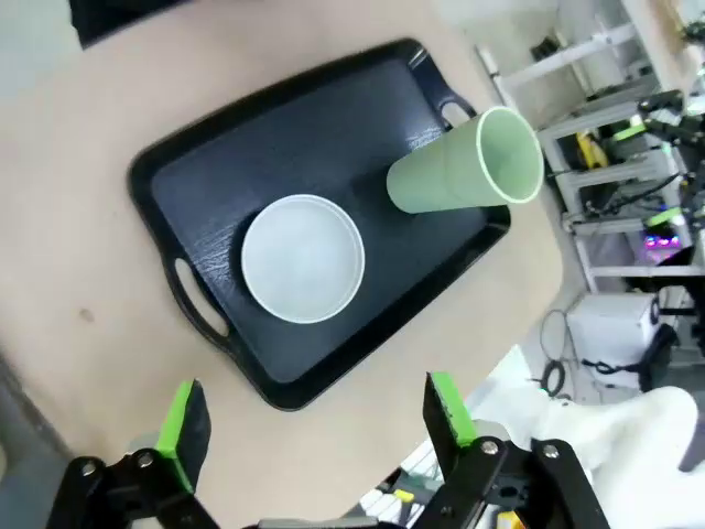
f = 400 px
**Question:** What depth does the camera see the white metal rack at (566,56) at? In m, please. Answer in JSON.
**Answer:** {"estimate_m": 1.442}

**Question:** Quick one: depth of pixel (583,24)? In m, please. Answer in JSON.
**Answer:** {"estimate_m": 2.312}

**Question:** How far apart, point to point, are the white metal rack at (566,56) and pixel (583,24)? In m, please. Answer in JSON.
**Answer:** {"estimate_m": 1.562}

